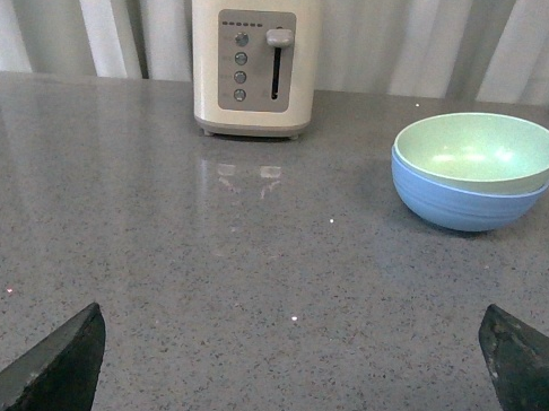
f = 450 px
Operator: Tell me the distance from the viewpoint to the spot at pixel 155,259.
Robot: ~0.360 metres
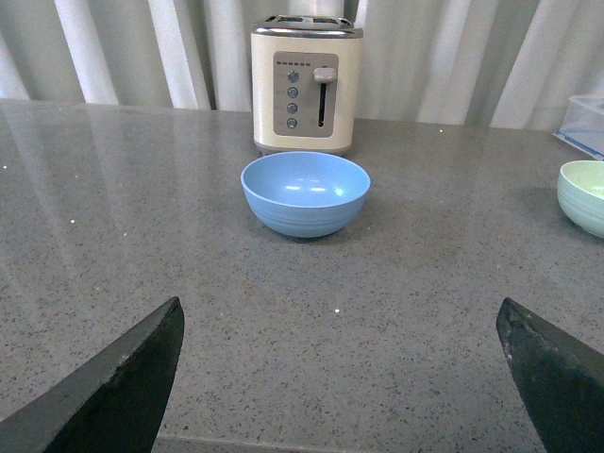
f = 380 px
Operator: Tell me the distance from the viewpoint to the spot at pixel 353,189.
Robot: ~0.431 metres
